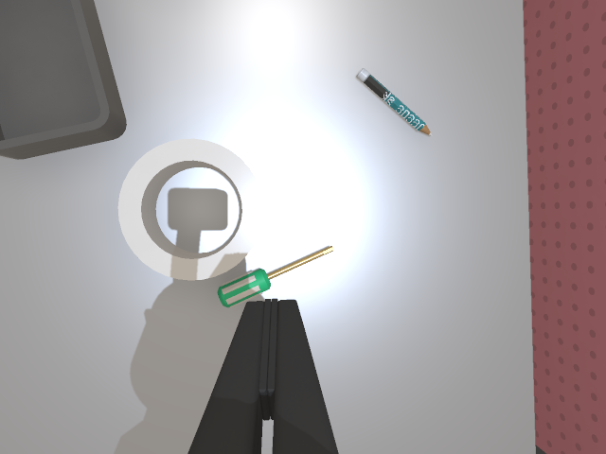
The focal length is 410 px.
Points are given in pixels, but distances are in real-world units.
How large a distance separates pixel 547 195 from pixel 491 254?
19.72 inches

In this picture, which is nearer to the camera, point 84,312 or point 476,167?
point 84,312

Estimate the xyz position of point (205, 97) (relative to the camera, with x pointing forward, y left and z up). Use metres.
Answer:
(0.357, 0.085, 0.114)

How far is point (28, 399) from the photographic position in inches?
13.67

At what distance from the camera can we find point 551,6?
2.475 ft

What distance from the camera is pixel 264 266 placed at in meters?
0.37

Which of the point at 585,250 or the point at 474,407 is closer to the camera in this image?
the point at 474,407

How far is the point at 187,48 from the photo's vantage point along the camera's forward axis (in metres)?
0.35

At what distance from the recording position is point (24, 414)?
34.7 cm

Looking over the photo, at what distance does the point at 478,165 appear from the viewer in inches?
15.38

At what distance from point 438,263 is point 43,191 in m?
0.36

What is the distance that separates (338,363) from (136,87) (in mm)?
307

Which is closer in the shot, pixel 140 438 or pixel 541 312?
pixel 140 438

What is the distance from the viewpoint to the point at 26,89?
33.5 centimetres

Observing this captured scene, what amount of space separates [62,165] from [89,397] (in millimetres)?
203

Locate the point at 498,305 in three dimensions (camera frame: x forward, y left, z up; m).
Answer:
(0.399, -0.192, -0.078)

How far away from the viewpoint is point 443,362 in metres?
0.39
